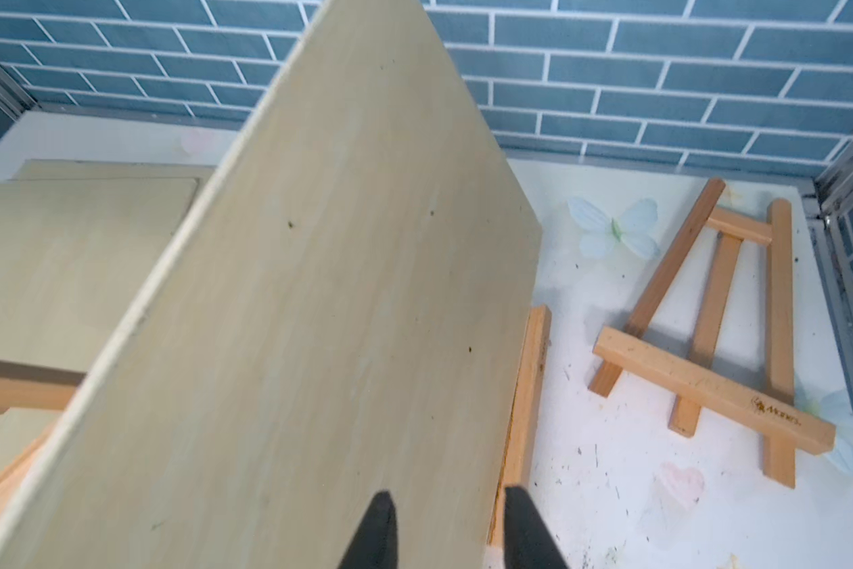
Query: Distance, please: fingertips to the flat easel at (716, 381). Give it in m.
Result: 0.399 m, roughly.
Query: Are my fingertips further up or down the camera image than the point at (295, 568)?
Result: In the camera image, the fingertips appear further up.
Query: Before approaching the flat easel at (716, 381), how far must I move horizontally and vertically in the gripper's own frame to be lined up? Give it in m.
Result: Move the gripper 0.245 m to the right and 0.191 m down.
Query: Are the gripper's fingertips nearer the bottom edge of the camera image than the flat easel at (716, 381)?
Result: Yes.
